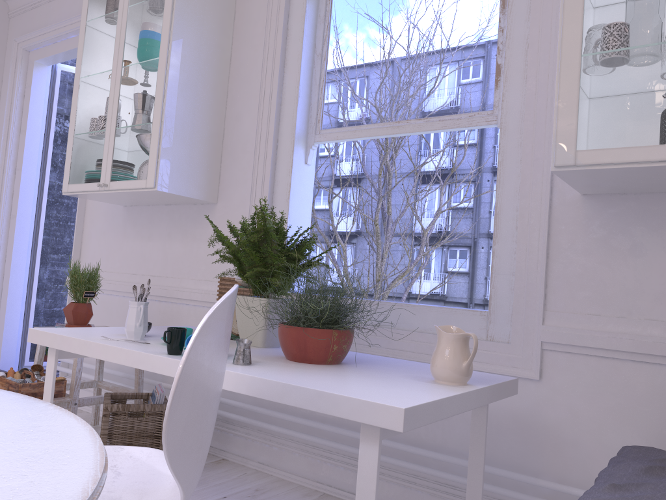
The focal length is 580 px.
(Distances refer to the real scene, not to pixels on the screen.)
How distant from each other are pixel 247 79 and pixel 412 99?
921 millimetres

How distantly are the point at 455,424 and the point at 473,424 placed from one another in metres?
0.39

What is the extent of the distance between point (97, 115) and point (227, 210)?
0.86 m

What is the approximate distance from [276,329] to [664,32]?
4.81 ft

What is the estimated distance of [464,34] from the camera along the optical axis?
2.46 meters

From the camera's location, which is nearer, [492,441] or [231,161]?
[492,441]

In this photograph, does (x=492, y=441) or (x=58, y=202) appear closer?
(x=492, y=441)

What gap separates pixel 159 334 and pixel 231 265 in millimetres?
784

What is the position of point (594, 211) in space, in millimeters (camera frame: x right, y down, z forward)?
(884, -129, 1953)

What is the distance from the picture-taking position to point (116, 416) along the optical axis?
2.50 metres

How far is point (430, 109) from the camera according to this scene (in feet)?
8.27

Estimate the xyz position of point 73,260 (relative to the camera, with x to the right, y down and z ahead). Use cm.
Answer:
(-166, 7, 369)

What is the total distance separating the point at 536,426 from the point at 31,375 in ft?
7.09

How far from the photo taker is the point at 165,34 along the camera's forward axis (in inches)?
109

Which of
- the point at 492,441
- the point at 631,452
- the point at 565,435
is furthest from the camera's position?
the point at 492,441

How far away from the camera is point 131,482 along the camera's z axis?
1.17 meters

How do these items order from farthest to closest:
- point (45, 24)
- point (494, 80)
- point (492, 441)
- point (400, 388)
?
point (45, 24), point (494, 80), point (492, 441), point (400, 388)

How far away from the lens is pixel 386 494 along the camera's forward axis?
2.28 meters

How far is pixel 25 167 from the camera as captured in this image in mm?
4400

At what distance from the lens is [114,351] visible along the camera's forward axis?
175cm

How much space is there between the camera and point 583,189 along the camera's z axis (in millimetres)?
1890

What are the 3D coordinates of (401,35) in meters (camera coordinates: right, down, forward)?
(0.31, -0.98, 2.64)

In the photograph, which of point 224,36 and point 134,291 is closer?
point 134,291
